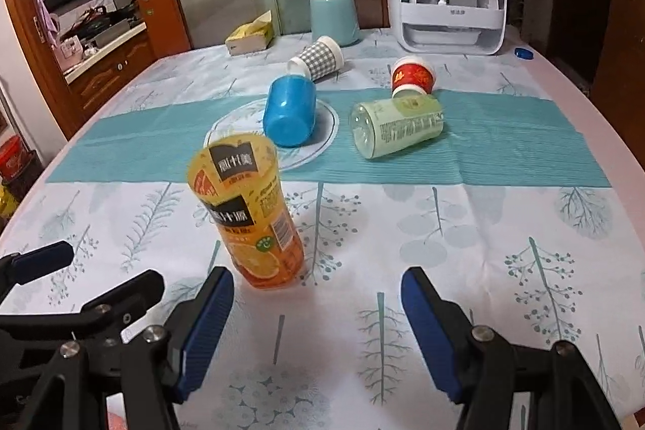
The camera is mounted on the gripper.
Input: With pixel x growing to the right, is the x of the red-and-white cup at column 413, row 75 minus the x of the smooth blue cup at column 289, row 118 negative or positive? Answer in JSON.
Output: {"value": "positive"}
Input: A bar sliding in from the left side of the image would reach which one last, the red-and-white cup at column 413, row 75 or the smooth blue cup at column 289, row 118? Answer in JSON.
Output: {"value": "the red-and-white cup"}
